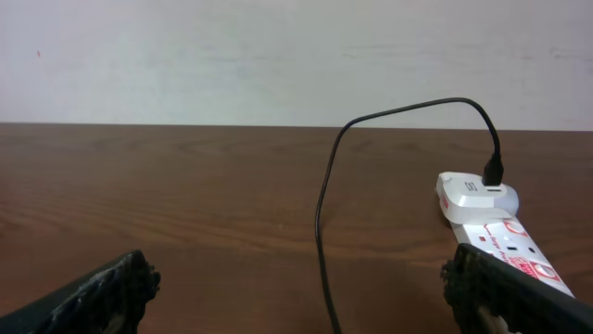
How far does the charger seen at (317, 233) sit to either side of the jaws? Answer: right 1.0 inches
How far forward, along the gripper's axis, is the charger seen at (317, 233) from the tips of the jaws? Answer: 8.4 inches
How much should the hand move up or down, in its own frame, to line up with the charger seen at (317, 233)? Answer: down 5.8 inches
